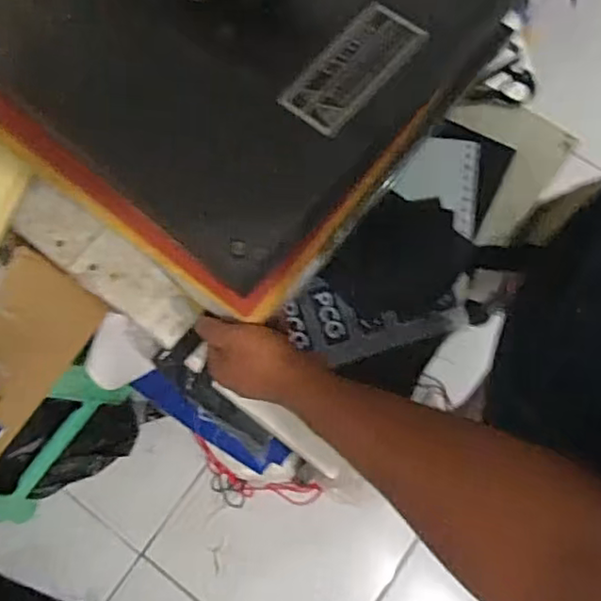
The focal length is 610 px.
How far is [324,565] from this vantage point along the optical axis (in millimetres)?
1191

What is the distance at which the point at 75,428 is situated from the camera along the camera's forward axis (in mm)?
1091

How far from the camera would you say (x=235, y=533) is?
1.18m

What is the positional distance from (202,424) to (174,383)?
3.03 inches

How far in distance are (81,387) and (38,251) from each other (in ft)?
1.47

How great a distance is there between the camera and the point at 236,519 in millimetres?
1186

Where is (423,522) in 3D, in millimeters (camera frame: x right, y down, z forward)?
(69, 127, 368)

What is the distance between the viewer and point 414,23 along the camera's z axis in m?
0.49

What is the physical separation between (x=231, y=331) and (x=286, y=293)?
0.187 ft

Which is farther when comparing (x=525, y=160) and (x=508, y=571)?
(x=525, y=160)

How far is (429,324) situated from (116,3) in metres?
0.43

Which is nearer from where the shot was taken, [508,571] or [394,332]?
[508,571]

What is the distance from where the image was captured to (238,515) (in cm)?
118.8

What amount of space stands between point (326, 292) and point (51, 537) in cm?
81.6

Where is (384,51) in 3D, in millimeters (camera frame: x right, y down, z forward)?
(64, -196, 487)

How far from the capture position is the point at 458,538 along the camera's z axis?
1.166ft

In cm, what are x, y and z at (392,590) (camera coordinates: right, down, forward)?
(16.6, 54.3, 119.9)

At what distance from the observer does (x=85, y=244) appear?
65.4 centimetres

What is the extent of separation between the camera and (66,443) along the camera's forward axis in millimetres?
1100

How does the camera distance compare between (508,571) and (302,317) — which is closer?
(508,571)

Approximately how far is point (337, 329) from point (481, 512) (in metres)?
0.30
